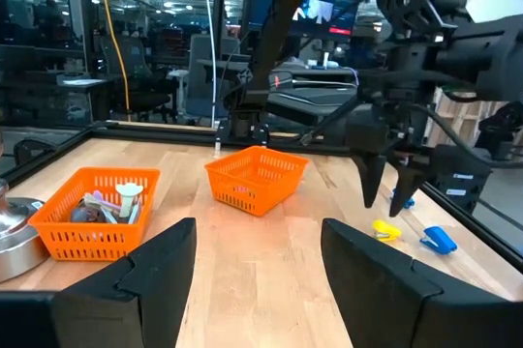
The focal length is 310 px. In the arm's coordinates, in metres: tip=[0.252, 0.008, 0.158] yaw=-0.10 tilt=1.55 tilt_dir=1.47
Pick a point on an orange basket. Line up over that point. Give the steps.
Orange basket: at (77, 242)
Spot straight below the gripper: below the picture
Gap right in the picture ~ -0.161 m
Gap up in the picture ~ 0.189 m
Picture right, in the arm's axes = (cos(yaw), sin(yaw)) = (cos(-0.10), sin(-0.10)) = (0.995, -0.100)
Picture up, in the arm's axes = (-sin(yaw), cos(yaw)) = (0.100, 0.995)
Move = gap right * picture right + gap up * picture up = -0.161 * (0.995, -0.100) + 0.189 * (0.100, 0.995) = (-0.141, 0.204) m
Goal = tip + move = (0.252, 0.008) + (-0.141, 0.204) = (0.111, 0.212) m
Distance to move = sqrt((-0.141)**2 + 0.204**2) = 0.248 m
Lined up before moving (within 0.02 m)? 0.248 >= 0.02, so no
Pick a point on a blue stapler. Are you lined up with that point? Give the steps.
Blue stapler: at (437, 241)
Spot straight below the gripper: below the picture
Gap right in the picture ~ 0.282 m
Gap up in the picture ~ 0.264 m
Picture right, in the arm's axes = (cos(yaw), sin(yaw)) = (cos(-0.10), sin(-0.10)) = (0.995, -0.100)
Picture up, in the arm's axes = (-sin(yaw), cos(yaw)) = (0.100, 0.995)
Move = gap right * picture right + gap up * picture up = 0.282 * (0.995, -0.100) + 0.264 * (0.100, 0.995) = (0.307, 0.234) m
Goal = tip + move = (0.252, 0.008) + (0.307, 0.234) = (0.559, 0.242) m
Distance to move = sqrt(0.307**2 + 0.234**2) = 0.386 m
Lined up (within 0.02 m)? 0.386 >= 0.02, so no
